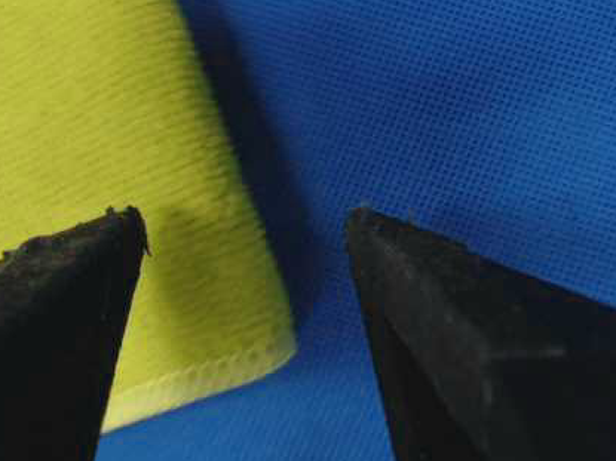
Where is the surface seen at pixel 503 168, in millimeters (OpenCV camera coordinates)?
(39, -12, 195)

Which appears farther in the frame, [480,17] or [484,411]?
[480,17]

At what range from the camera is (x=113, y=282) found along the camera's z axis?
13.9 centimetres

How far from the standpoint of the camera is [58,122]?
0.180m

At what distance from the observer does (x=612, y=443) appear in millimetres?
81

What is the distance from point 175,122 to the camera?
0.597 feet

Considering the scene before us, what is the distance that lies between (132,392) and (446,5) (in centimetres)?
9.8

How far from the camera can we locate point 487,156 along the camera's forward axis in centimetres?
19.5

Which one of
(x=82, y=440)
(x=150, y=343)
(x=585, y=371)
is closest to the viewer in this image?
(x=585, y=371)

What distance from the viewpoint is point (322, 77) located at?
0.195 metres

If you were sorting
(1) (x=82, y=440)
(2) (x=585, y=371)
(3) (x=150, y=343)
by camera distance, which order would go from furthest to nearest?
1. (3) (x=150, y=343)
2. (1) (x=82, y=440)
3. (2) (x=585, y=371)

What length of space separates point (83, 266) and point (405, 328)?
0.141 ft

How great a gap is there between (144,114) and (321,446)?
74 mm

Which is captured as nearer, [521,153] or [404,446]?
[404,446]

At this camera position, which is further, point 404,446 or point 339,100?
point 339,100

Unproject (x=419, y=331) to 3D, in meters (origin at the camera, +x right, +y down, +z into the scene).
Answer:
(0.014, 0.013, 0.122)

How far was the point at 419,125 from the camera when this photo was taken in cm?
19.5

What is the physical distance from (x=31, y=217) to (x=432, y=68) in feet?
0.276

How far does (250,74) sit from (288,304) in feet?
0.155

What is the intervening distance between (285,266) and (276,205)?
0.041 ft

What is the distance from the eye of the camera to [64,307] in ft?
0.367

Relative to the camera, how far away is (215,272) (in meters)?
0.180

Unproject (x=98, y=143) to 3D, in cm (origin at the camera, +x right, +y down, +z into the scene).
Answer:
(-3.9, -1.7, 18.0)
